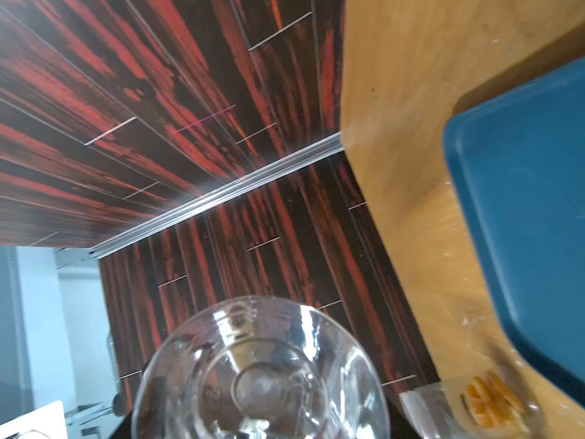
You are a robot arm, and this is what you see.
Q: How far must you still advance to be level with the blue tray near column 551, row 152? A rough figure will do.
A: approx. 11cm
Q: With depth held fixed, what translation aligns the gripper with the blue tray? A rough figure will do.
A: right: 18cm / up: 5cm
